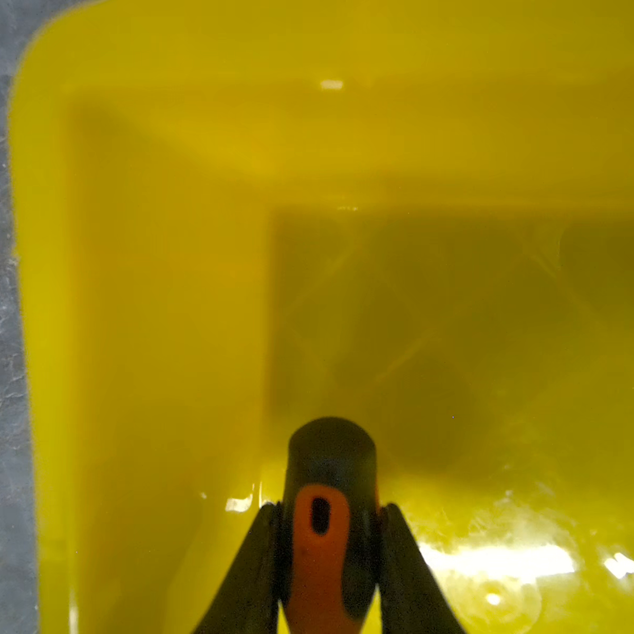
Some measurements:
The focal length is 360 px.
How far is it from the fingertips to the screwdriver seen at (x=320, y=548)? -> 20 mm
